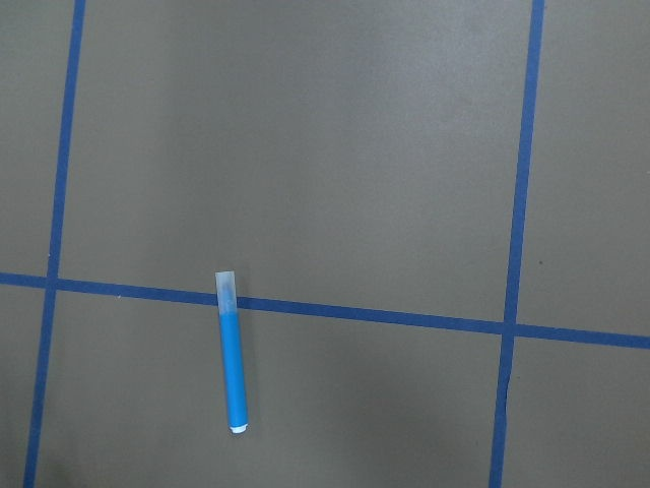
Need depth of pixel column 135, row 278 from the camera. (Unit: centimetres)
40.6
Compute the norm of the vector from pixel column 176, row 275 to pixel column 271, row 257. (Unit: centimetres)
8.4
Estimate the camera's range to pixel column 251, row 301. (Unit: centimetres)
40.0
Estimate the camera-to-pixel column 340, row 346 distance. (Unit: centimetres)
39.4
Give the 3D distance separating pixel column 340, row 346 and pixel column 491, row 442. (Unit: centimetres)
14.5
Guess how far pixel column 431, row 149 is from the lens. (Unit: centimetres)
39.5
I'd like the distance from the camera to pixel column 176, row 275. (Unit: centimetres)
40.4
